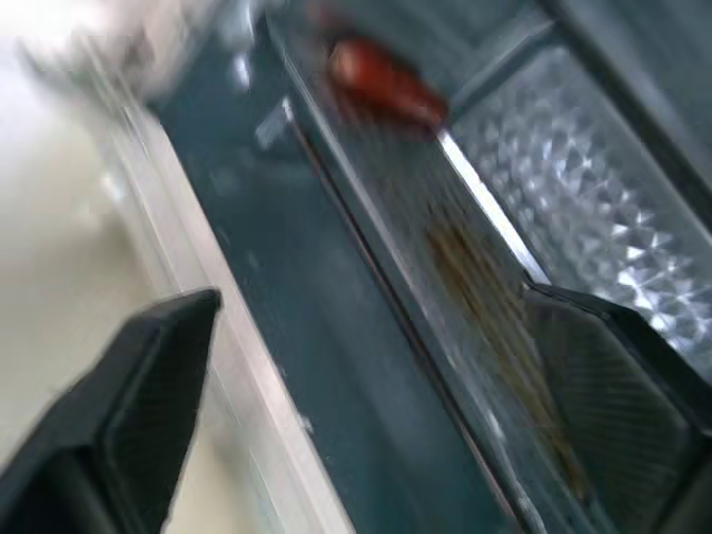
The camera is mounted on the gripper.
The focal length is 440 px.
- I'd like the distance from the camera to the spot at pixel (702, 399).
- around 6 cm
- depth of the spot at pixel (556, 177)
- around 27 cm
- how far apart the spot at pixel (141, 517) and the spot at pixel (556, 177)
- around 27 cm
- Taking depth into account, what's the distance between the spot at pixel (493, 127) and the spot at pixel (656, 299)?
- around 14 cm
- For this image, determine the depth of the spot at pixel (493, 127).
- around 28 cm
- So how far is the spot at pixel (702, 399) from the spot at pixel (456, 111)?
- around 26 cm
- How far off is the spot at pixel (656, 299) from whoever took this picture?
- around 25 cm
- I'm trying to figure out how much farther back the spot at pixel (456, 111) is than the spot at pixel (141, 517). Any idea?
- around 22 cm
